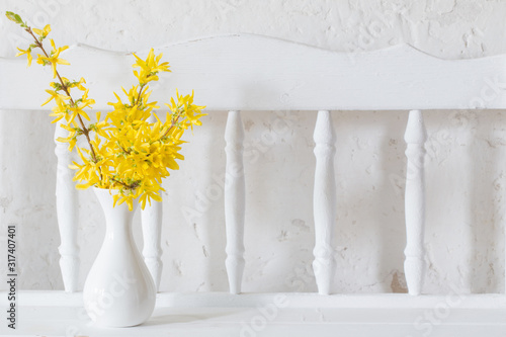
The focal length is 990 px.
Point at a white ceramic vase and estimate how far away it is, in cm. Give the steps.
Pixel: (118, 272)
Opposite edges: (106, 189), (121, 326)
Size in pixels = sqrt((121 - 106)**2 + (326 - 189)**2) = 138 px
Physical size ~ 19.7 cm
Distance from the camera = focal length * physical size / size in pixels = 990 * 19.7 / 138 = 141.3 cm
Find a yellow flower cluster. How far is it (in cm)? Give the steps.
Pixel: (120, 130)
Opposite edges: (7, 16), (169, 174)
Size in pixels = sqrt((169 - 7)**2 + (174 - 16)**2) = 226 px
Physical size ~ 32.1 cm
Distance from the camera = focal length * physical size / size in pixels = 990 * 32.1 / 226 = 140.6 cm
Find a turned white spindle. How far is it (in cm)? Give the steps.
Pixel: (414, 203)
Opposite edges: (414, 292), (416, 110)
Size in pixels = sqrt((416 - 414)**2 + (292 - 110)**2) = 182 px
Physical size ~ 28.4 cm
Distance from the camera = focal length * physical size / size in pixels = 990 * 28.4 / 182 = 154.5 cm
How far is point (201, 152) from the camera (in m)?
1.630
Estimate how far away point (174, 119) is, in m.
1.432
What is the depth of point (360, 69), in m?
1.522
